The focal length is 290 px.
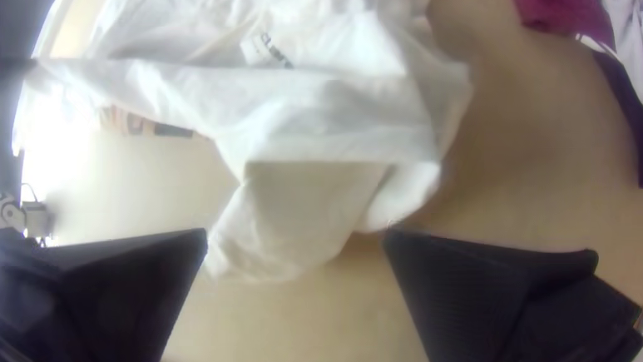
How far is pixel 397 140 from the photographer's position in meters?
0.12

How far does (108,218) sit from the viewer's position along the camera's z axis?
1.002 feet

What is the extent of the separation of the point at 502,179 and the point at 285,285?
0.20 m

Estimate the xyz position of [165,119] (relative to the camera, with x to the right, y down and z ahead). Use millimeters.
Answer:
(-127, -50, 206)

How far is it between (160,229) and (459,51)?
340 mm

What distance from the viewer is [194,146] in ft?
0.87

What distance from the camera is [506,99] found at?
0.616ft

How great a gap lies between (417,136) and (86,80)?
376 mm

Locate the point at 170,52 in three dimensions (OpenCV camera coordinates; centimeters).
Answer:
(-17.8, -15.2, 28.1)

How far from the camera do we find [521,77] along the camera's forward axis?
183 mm

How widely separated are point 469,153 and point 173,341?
363 mm

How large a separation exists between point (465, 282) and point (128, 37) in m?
0.48

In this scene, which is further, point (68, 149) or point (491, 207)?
point (68, 149)

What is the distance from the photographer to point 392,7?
15.9cm

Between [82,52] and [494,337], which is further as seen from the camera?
[82,52]

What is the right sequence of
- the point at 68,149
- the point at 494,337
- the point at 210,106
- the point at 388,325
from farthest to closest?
1. the point at 68,149
2. the point at 388,325
3. the point at 210,106
4. the point at 494,337

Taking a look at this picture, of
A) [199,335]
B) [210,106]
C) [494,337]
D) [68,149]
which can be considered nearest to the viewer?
[494,337]

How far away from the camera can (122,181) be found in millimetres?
298

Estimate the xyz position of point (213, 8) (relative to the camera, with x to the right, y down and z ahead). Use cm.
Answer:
(-12.2, -19.8, 26.8)

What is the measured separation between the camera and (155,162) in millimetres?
281

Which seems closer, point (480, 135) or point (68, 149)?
point (480, 135)

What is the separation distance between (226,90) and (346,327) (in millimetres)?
204

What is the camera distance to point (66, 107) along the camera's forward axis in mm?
369
